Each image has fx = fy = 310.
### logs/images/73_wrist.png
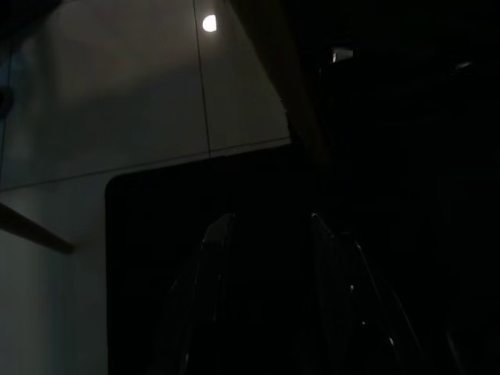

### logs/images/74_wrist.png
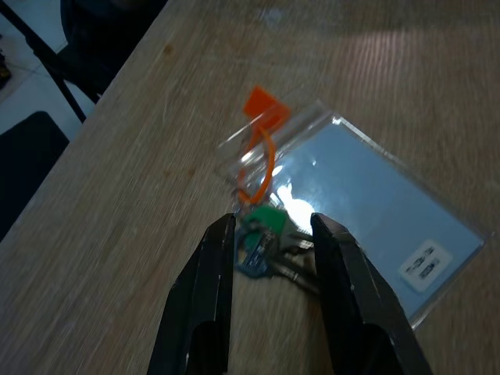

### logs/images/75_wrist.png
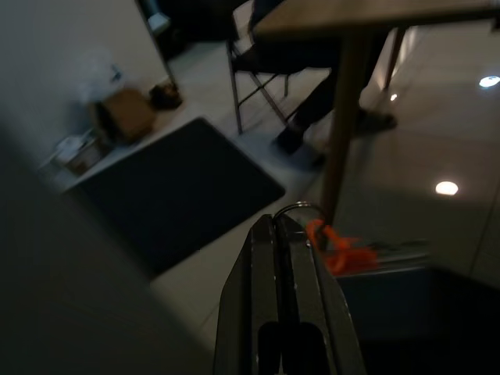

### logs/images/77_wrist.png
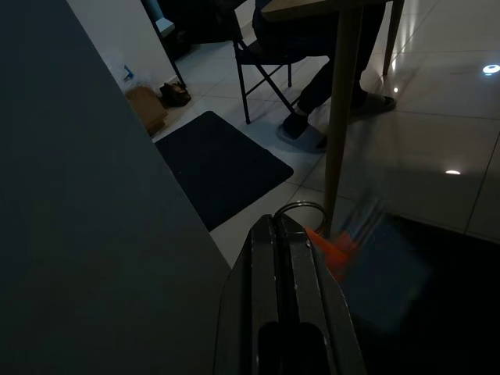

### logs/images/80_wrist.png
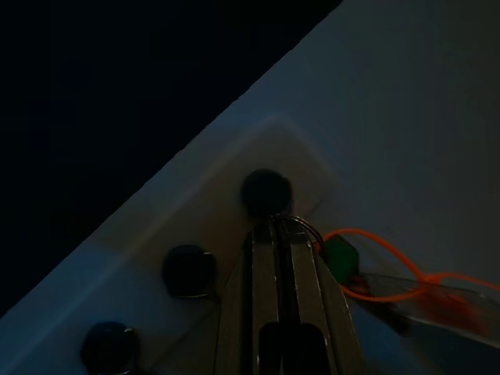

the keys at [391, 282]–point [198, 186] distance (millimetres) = 73
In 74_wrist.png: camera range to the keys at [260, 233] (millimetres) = 122
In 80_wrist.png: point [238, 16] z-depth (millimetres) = 125
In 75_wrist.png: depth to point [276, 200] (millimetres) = 1159
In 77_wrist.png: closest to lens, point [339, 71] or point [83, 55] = point [83, 55]
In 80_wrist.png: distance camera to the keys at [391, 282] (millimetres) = 104
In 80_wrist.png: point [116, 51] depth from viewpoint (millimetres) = 119
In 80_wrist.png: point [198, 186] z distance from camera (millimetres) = 116
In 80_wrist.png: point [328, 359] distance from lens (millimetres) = 62
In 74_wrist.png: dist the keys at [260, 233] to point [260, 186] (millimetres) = 21
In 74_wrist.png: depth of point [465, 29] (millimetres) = 169
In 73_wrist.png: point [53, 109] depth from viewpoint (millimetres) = 827
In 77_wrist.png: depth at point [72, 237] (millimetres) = 330
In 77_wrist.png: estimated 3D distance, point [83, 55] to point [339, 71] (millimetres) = 553
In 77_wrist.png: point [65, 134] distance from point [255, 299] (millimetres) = 299
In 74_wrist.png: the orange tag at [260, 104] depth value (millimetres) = 160
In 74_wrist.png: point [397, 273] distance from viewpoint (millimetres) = 108
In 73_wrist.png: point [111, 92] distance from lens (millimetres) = 814
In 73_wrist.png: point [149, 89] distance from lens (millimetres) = 801
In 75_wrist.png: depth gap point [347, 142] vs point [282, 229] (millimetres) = 640
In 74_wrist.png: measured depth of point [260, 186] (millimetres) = 132
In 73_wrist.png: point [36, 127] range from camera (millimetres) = 825
